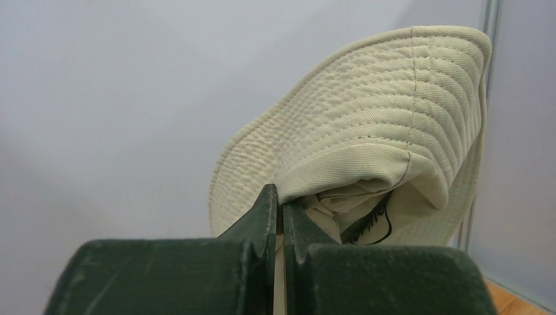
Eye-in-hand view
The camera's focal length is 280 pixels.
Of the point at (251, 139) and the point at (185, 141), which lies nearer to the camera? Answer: point at (251, 139)
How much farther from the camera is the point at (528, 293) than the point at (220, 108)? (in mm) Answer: 283
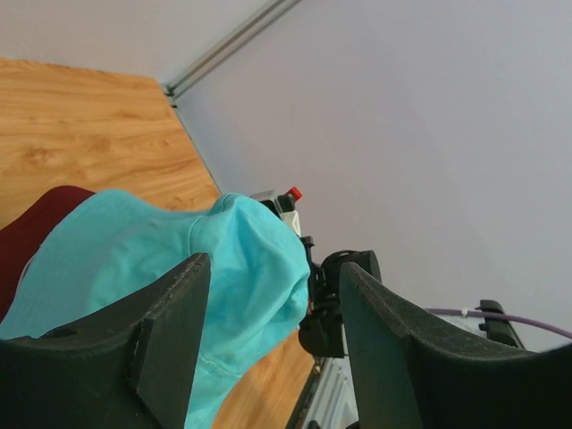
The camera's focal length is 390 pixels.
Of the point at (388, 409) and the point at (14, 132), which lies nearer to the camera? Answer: point at (388, 409)
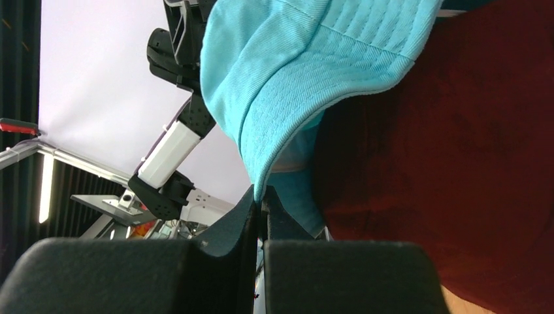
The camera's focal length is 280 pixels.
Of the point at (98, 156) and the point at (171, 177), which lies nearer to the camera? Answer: point at (171, 177)
